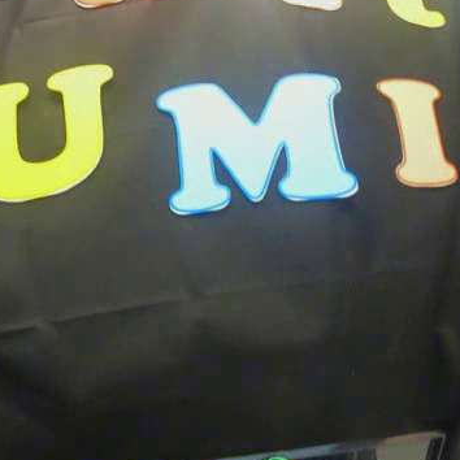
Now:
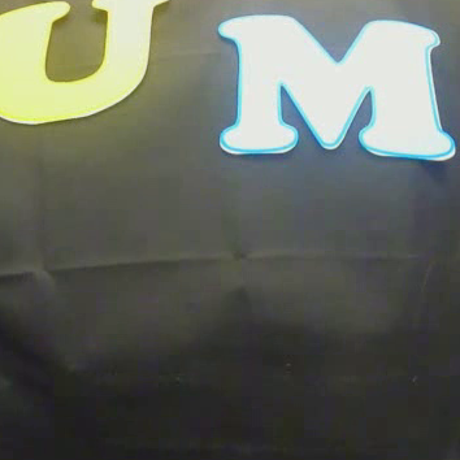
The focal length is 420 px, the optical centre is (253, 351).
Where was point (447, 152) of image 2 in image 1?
[352, 189]
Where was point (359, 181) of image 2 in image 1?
[283, 223]
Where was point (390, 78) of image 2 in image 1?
[300, 131]
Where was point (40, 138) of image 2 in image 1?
[26, 212]
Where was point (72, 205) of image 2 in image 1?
[60, 268]
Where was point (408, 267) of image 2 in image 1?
[333, 285]
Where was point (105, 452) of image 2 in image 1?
out of view
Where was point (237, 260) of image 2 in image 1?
[195, 298]
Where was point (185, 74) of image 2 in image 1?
[134, 147]
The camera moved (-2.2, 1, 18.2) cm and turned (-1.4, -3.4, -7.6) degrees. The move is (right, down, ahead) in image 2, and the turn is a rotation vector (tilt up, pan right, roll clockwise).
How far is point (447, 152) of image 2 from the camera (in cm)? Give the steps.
Match in image 1: (352, 189)
Lens distortion: too large to triangulate
Depth by eye: about 55.1 cm
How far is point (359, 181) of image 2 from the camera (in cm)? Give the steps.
Match in image 1: (283, 223)
Lens distortion: too large to triangulate
Depth by eye: about 57.2 cm
